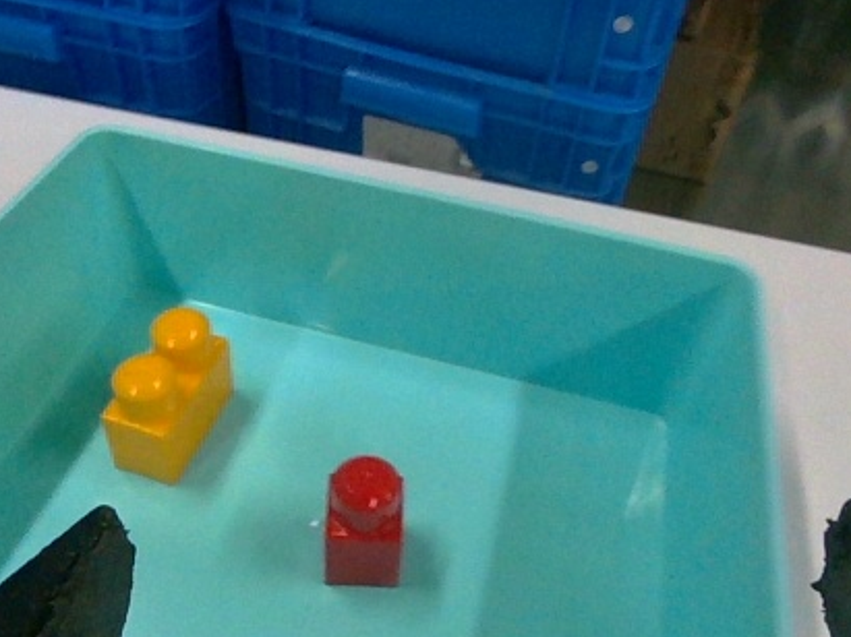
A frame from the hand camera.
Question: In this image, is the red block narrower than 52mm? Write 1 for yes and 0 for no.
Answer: 1

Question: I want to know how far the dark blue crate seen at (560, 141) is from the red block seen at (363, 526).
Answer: Roughly 363mm

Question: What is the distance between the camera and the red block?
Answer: Roughly 316mm

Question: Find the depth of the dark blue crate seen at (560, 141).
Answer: Roughly 585mm

